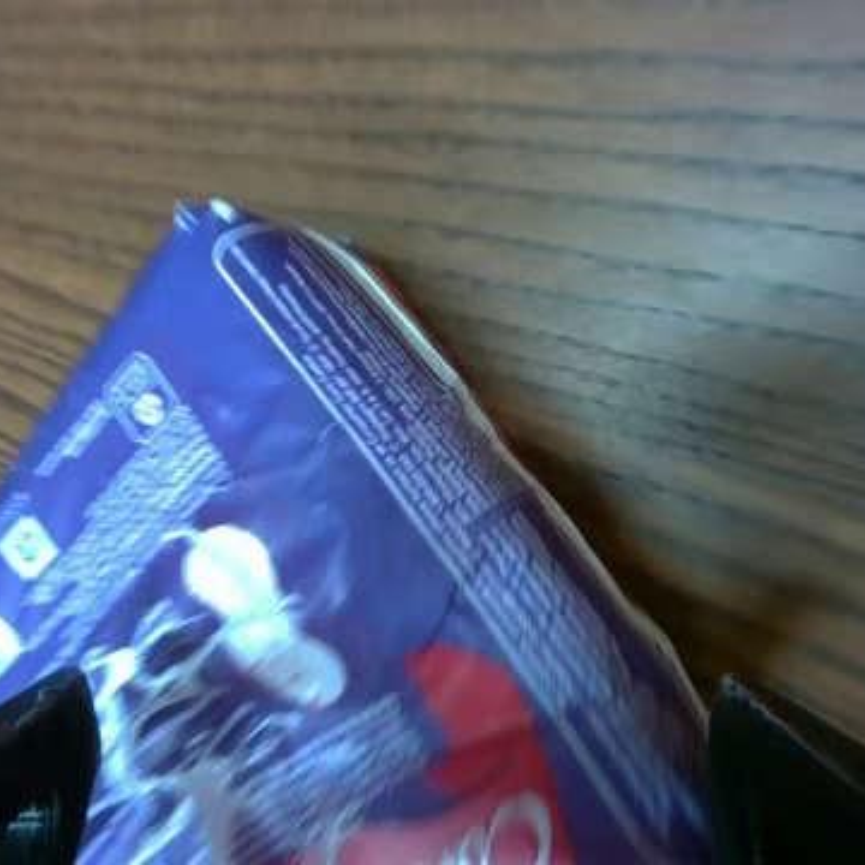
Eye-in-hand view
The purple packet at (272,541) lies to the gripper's left.
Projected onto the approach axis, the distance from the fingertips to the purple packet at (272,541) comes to 0.019 m.
